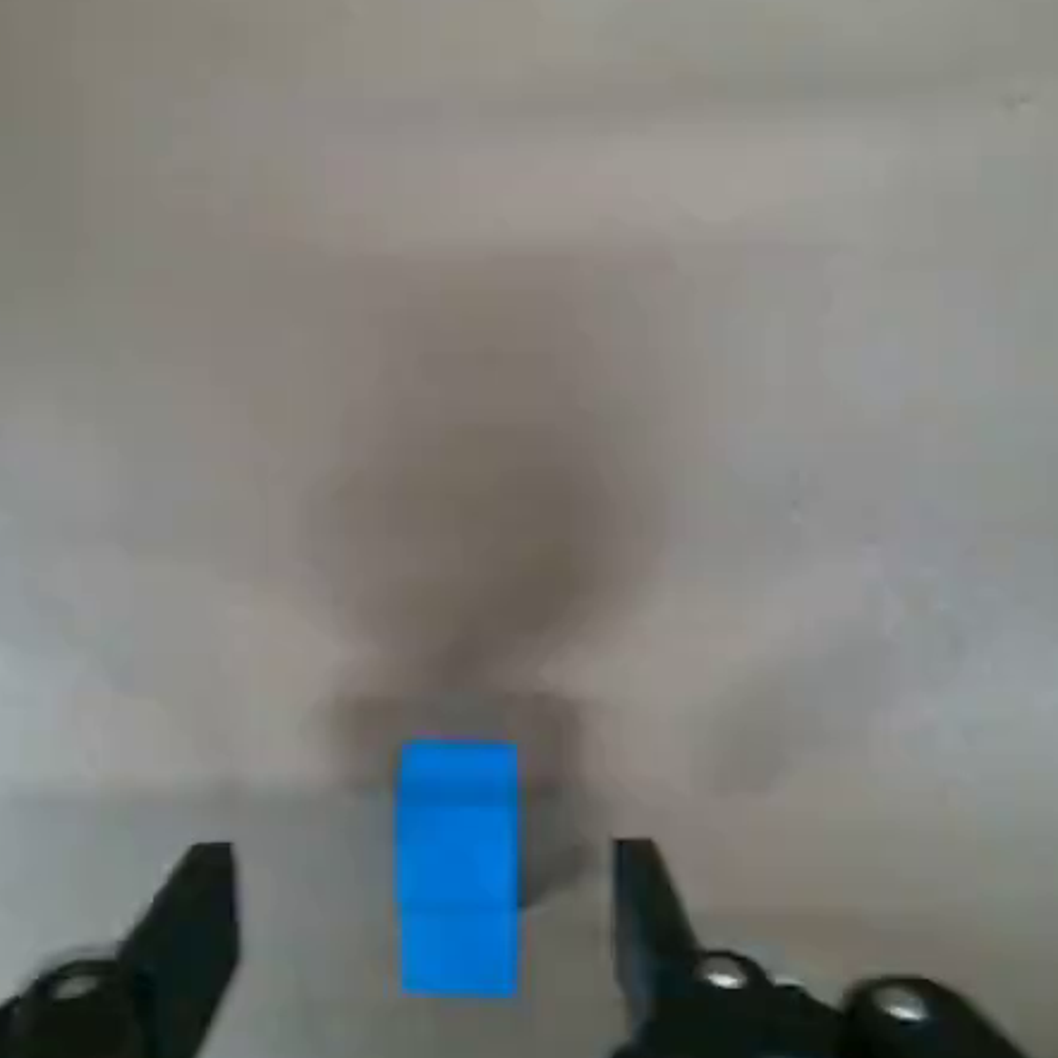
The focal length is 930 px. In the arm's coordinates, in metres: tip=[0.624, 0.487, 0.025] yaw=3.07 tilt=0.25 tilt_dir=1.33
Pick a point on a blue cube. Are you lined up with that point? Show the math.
Blue cube: at (460, 862)
Going straight down, the gripper lands at: (431, 867)
Offset right in the image ≈ 0.007 m
Offset up in the image ≈ 0.014 m
Image right, in the arm's axes = (cos(yaw), sin(yaw)) = (cos(3.07), sin(3.07)) = (-0.997, 0.072)
Image up, in the arm's axes = (-sin(yaw), cos(yaw)) = (-0.072, -0.997)
Move = offset right * image right + offset up * image up = 0.007 * (-0.997, 0.072) + 0.014 * (-0.072, -0.997) = (-0.008, -0.013) m
New position = tip + move = (0.624, 0.487) + (-0.008, -0.013) = (0.616, 0.474) m
Distance to move = sqrt((-0.008)^2 + (-0.013)^2) = 0.015 m
Lined up (within 0.02 m)? 0.015 < 0.02, so yes
